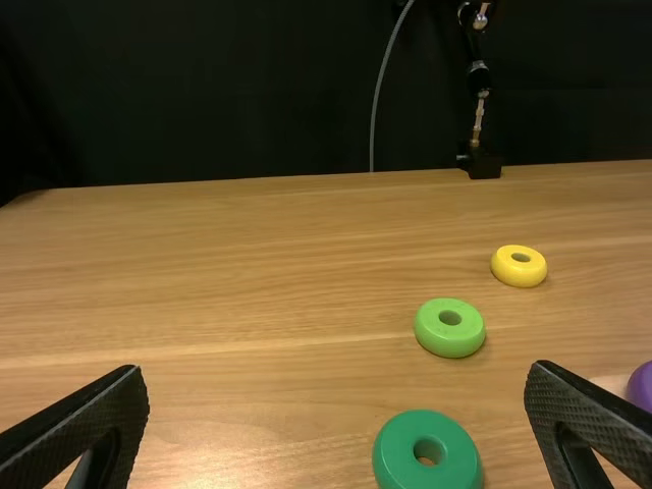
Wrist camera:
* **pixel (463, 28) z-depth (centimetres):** 49
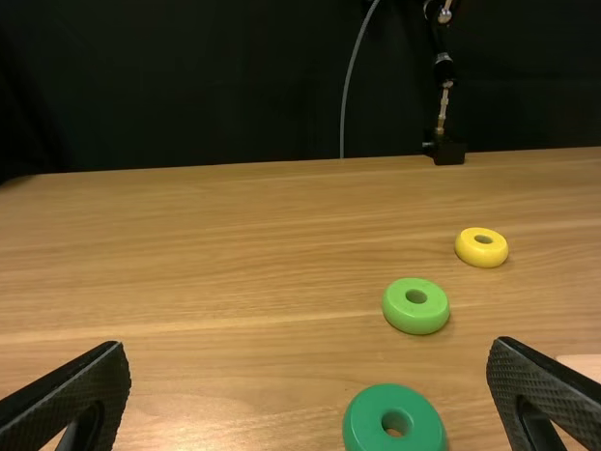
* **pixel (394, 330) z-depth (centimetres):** 29
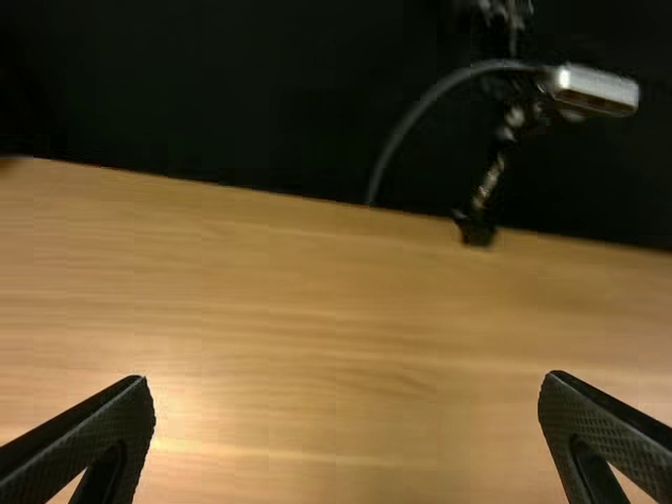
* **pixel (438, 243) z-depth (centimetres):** 59
